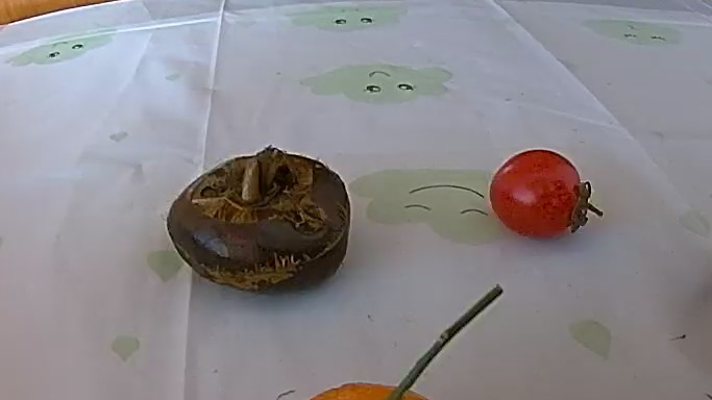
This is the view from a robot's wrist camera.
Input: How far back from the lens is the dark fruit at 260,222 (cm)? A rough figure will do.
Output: 16 cm
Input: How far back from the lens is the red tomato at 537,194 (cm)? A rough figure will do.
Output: 18 cm
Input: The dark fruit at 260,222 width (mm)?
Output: 49 mm
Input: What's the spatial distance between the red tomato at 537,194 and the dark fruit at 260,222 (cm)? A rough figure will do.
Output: 8 cm
